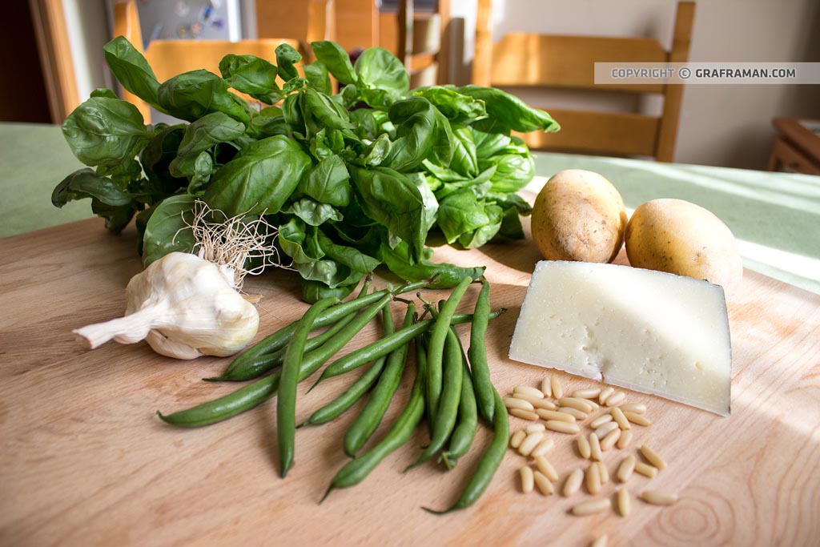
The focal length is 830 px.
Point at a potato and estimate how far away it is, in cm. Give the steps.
Pixel: (684, 243)
Opposite edges: (629, 220), (742, 266)
Apparent size = sqrt((742 - 629)**2 + (266 - 220)**2) = 122 px
Actual size ~ 6.9 cm
Depth = focal length * actual size / apparent size = 830 * 6.9 / 122 = 46.9 cm
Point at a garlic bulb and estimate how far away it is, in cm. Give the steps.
Pixel: (182, 310)
Opposite edges: (74, 331), (254, 307)
Apparent size = sqrt((254 - 74)**2 + (331 - 307)**2) = 182 px
Actual size ~ 8.8 cm
Depth = focal length * actual size / apparent size = 830 * 8.8 / 182 = 40.1 cm
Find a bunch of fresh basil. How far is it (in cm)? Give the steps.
Pixel: (307, 160)
Opposite edges: (65, 135), (528, 176)
Apparent size = sqrt((528 - 65)**2 + (176 - 135)**2) = 465 px
Actual size ~ 26.1 cm
Depth = focal length * actual size / apparent size = 830 * 26.1 / 465 = 46.6 cm
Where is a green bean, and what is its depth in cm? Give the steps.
Pixel: (270, 381)
Opposite edges: (171, 424), (391, 298)
Apparent size = sqrt((391 - 171)**2 + (424 - 298)**2) = 254 px
Actual size ~ 11.7 cm
Depth = focal length * actual size / apparent size = 830 * 11.7 / 254 = 38.2 cm
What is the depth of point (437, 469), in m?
0.353
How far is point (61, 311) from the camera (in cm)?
45.8
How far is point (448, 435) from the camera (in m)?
0.363
